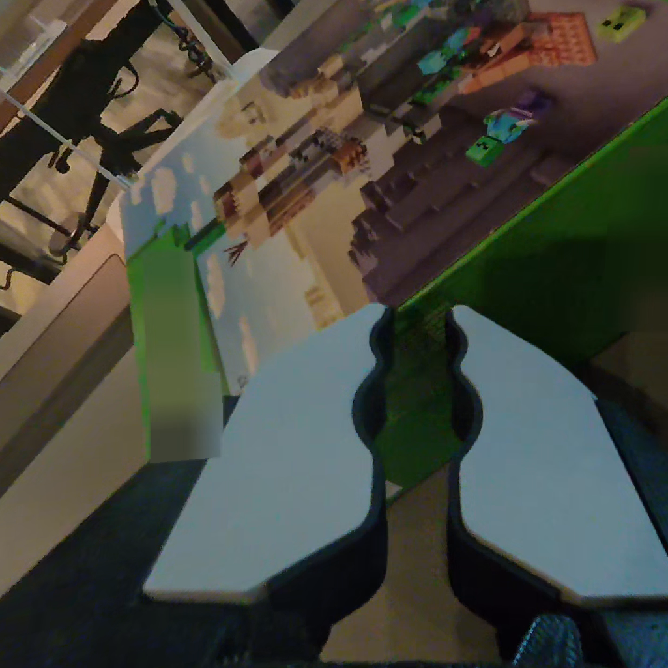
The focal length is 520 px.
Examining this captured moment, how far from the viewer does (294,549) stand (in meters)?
0.069

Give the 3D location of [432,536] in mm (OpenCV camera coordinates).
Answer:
(42, 81, 202)

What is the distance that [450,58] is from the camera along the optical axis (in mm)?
183

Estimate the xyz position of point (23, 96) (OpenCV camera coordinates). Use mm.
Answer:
(-707, -562, 1429)

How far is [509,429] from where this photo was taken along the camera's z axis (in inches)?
3.28

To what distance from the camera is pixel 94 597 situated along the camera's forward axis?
0.220ft

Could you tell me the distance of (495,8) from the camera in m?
0.179

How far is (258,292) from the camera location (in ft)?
0.608

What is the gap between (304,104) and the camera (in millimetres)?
229

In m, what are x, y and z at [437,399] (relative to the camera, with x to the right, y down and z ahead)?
(0.035, 0.021, 0.161)

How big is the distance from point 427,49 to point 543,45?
1.99 inches

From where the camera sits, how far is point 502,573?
0.064 m

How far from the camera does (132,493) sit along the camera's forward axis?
81mm
